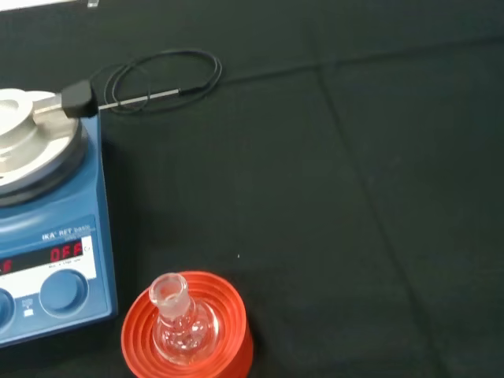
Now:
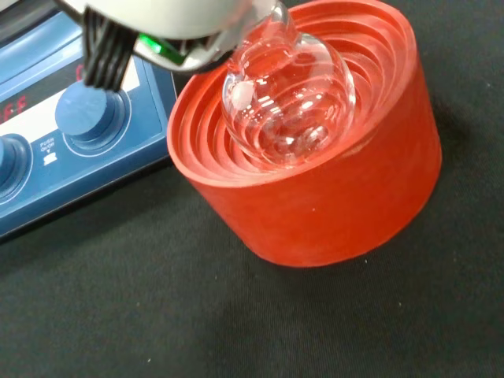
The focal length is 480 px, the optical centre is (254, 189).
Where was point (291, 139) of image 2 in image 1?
[184, 349]
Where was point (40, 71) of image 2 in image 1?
[24, 245]
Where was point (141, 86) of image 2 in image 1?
[97, 277]
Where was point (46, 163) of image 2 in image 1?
[25, 315]
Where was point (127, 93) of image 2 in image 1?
[87, 280]
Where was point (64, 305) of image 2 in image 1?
out of view
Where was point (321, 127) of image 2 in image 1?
[199, 347]
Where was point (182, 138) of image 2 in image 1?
[128, 341]
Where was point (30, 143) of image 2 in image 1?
[14, 298]
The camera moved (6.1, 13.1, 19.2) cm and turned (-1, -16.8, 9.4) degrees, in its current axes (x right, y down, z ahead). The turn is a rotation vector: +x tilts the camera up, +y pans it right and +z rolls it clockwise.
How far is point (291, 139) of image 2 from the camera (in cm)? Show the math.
Match in image 1: (184, 349)
Lens distortion: small
Corrected for the turn = (184, 349) rotated by (1, 16.8, -9.4) degrees = (352, 339)
Disparity in y = 339 − 139 = 200 px
Pixels from centre = 339 − 189 = 150 px
Depth = (focal length × move down − pixels from centre × move ahead) / disparity = (480 × 13.1 − 150 × 19.2) / 200 = (6288 − 2880) / 200 = 3408 / 200 = 17.0 cm
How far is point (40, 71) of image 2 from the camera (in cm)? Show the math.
Match in image 1: (24, 245)
Lens distortion: small
Corrected for the turn = (24, 245) rotated by (1, 16.8, -9.4) degrees = (190, 255)
Disparity in y = 255 − 71 = 184 px
Pixels from centre = 255 − 189 = 66 px
Depth = (focal length × move down − pixels from centre × move ahead) / disparity = (480 × 13.1 − 66 × 19.2) / 184 = (6288 − 1267.2) / 184 = 5020.8 / 184 = 27.3 cm
